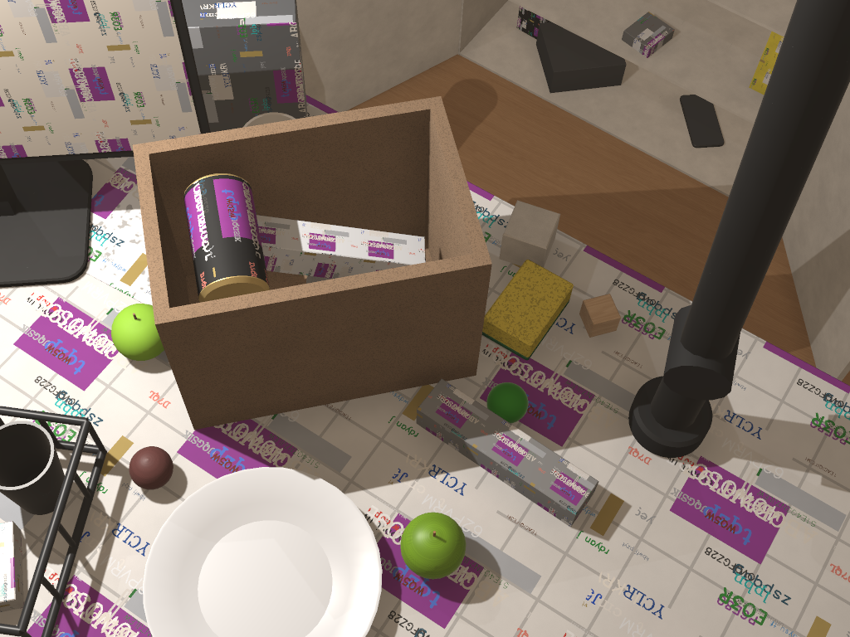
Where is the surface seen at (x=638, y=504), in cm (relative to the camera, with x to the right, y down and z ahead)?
(21.5, 18.7, 112.7)

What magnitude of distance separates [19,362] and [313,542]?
0.38 meters

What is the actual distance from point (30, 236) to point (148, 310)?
19.9 cm

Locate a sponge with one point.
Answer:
[527, 309]

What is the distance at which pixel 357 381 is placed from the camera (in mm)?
1143

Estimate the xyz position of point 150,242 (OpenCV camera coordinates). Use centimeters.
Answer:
(-24.6, -6.8, 100.6)

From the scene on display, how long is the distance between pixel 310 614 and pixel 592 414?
1.164ft

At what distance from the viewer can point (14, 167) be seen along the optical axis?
1304 millimetres

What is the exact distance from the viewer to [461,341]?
111.9 centimetres

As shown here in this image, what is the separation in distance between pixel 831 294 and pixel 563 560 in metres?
1.27

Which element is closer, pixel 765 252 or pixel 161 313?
pixel 765 252

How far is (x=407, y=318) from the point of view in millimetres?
1054

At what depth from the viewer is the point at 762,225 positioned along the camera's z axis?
82.3 cm

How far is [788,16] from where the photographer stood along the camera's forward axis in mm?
2059

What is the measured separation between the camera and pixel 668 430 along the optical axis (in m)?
1.13

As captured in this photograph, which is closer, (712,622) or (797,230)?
(712,622)

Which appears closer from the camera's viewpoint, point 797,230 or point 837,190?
point 837,190

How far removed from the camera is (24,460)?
1101 millimetres

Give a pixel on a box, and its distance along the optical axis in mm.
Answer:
(506, 452), 1113 mm
